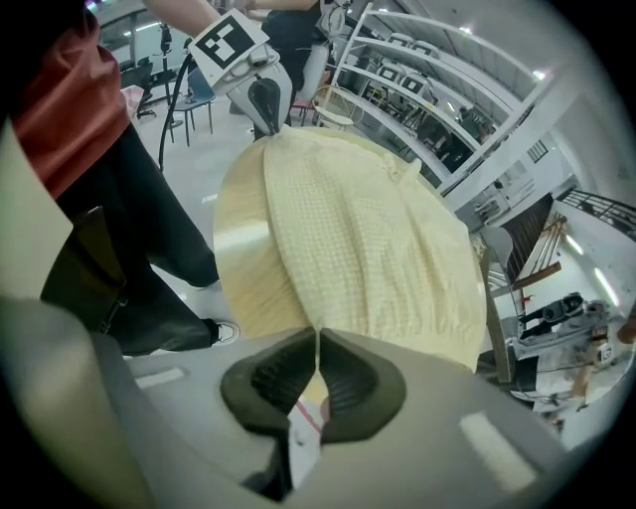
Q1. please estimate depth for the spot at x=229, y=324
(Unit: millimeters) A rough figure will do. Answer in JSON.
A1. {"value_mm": 680}

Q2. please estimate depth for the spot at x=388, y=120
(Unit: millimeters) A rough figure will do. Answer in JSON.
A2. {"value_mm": 1340}

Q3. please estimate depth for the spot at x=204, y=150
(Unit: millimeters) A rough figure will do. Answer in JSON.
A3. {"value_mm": 1220}

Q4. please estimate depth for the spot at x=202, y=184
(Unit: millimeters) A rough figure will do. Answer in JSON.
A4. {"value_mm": 1051}

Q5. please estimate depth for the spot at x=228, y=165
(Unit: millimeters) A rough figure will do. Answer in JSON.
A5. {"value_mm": 1210}

